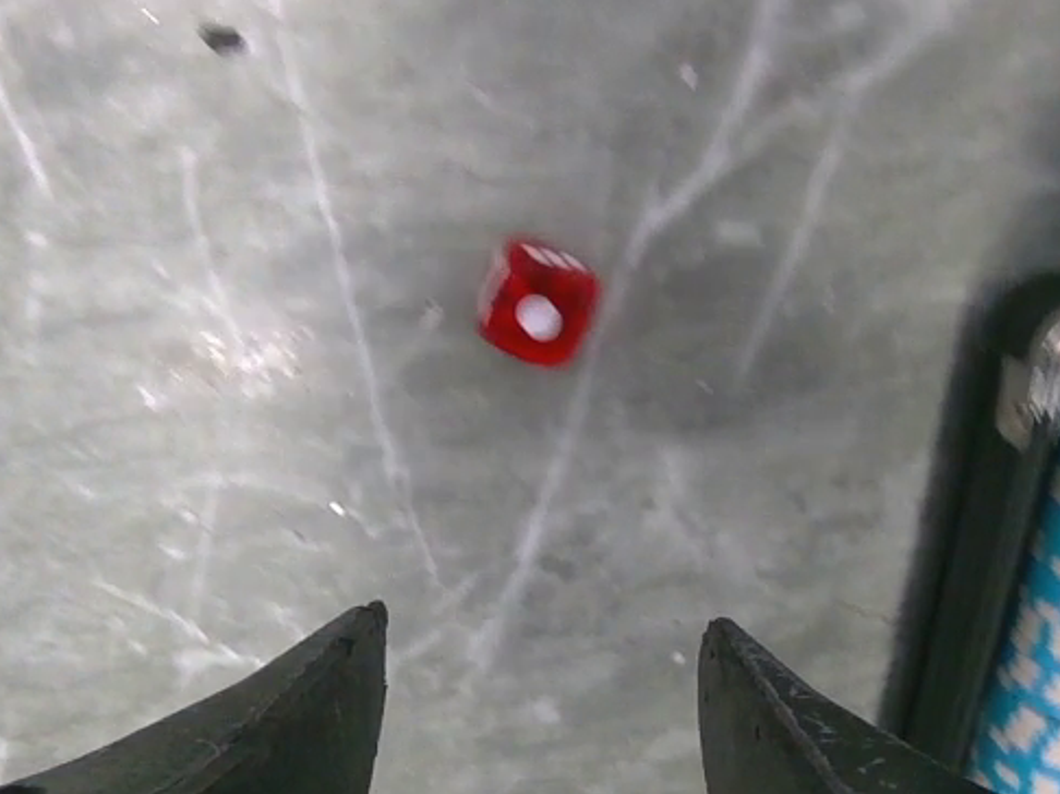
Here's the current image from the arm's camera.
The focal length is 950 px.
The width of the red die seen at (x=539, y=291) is 2 centimetres.
